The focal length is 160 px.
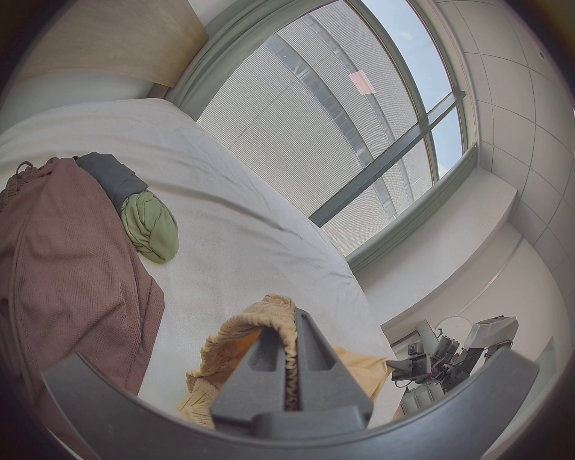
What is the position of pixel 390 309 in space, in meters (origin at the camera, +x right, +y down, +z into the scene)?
(1.255, 0.961, 1.542)

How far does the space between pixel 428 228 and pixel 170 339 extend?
8.239 ft

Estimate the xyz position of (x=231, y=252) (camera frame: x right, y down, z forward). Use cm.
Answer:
(-13.4, 5.4, 36.4)

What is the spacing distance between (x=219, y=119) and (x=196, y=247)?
3.424ft

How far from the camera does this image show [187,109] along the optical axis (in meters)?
0.706

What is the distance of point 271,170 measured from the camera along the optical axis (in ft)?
3.995

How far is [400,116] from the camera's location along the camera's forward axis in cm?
108.2

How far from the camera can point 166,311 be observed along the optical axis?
0.170 m

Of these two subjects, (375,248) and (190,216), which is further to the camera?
(375,248)

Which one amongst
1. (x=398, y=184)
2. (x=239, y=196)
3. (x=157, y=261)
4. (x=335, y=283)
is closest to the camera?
(x=157, y=261)

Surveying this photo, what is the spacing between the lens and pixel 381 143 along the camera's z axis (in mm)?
1244

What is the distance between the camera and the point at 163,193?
11.49 inches

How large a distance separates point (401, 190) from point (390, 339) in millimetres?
2050

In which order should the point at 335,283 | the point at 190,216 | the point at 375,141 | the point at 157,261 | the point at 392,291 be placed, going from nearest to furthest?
the point at 157,261 → the point at 190,216 → the point at 335,283 → the point at 375,141 → the point at 392,291

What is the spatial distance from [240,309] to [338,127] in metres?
1.398

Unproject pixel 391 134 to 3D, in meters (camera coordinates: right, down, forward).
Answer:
(1.031, -0.937, 1.197)

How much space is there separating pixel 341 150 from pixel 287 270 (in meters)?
1.202

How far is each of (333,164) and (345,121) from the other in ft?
1.282

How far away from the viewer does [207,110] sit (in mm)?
825

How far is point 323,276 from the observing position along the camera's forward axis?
2.368 ft

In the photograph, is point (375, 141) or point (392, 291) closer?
point (375, 141)

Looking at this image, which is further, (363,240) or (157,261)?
(363,240)

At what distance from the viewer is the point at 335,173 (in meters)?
1.364
